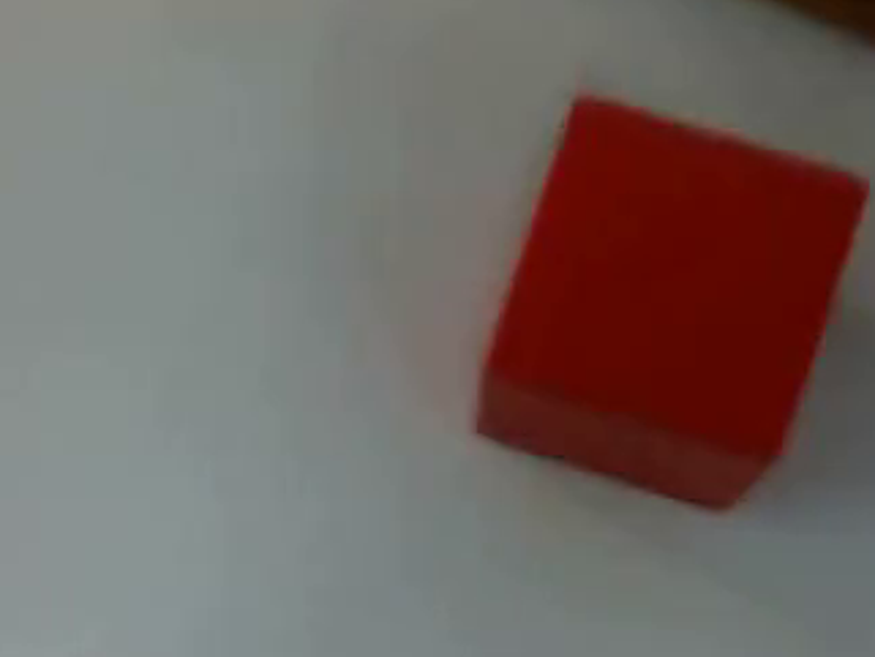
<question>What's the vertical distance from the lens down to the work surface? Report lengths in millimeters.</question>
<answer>302 millimeters</answer>
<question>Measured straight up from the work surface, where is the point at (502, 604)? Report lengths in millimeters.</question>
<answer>0 millimeters</answer>
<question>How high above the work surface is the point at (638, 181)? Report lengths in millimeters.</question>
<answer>49 millimeters</answer>
